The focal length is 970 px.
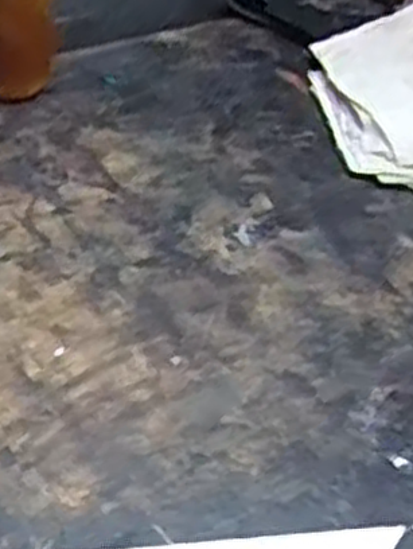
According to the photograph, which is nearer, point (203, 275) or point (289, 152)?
point (203, 275)

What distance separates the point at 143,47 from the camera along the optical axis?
78.0 centimetres

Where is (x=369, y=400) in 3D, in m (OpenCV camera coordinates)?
(0.088, 0.069, 0.536)

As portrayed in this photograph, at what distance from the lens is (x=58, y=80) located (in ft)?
2.386

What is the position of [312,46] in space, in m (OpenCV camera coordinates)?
(0.080, -0.173, 0.783)

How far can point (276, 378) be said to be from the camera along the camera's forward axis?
1.757ft

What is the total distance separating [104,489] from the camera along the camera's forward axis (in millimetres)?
463

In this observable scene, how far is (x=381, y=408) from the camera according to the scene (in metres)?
0.532

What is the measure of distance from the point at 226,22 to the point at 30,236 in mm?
311

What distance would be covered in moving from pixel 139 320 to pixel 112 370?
0.141 feet

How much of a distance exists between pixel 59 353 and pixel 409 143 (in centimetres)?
35.8

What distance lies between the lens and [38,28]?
66.9cm

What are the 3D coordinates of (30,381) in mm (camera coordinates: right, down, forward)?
(-93, 56, 505)

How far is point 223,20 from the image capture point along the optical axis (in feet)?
2.682

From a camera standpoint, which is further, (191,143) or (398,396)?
(191,143)

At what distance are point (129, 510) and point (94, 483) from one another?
2.3 cm

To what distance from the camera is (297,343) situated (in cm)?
55.9

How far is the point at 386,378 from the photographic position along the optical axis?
21.66 inches

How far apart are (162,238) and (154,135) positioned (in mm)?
113

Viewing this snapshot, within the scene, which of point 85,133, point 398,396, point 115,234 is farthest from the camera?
point 85,133

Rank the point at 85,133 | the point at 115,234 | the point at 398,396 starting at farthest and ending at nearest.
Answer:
the point at 85,133 → the point at 115,234 → the point at 398,396

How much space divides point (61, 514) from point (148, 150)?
1.011 feet

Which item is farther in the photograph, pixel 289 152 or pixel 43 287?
pixel 289 152
